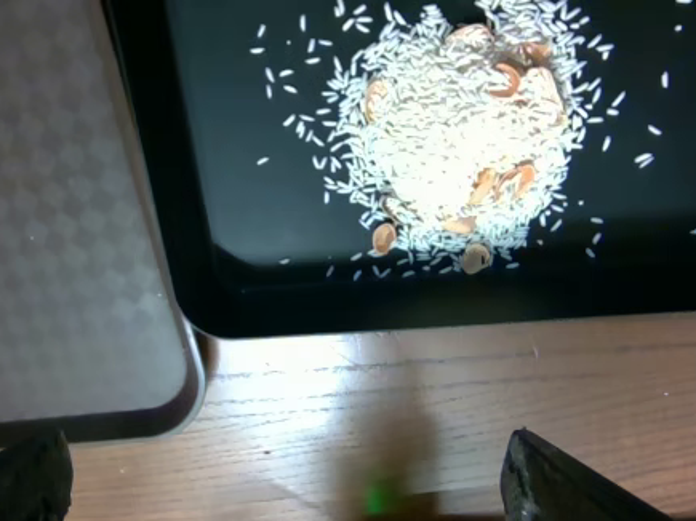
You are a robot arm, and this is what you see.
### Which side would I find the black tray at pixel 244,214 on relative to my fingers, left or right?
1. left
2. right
1. left

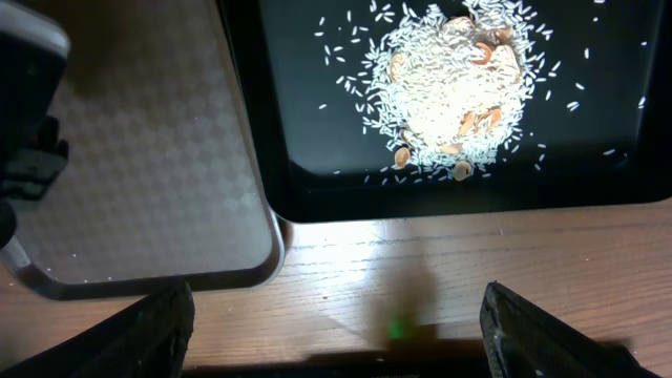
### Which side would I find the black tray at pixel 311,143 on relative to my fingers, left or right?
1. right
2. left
2. left

